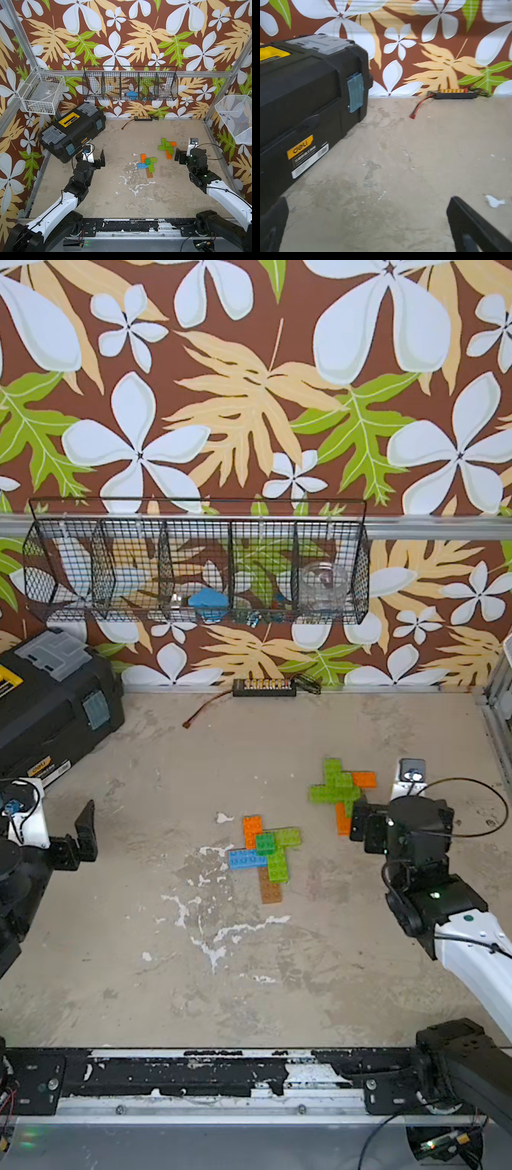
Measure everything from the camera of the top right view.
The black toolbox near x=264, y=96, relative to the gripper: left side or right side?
Left.
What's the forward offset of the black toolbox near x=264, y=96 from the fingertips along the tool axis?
5.0 in.
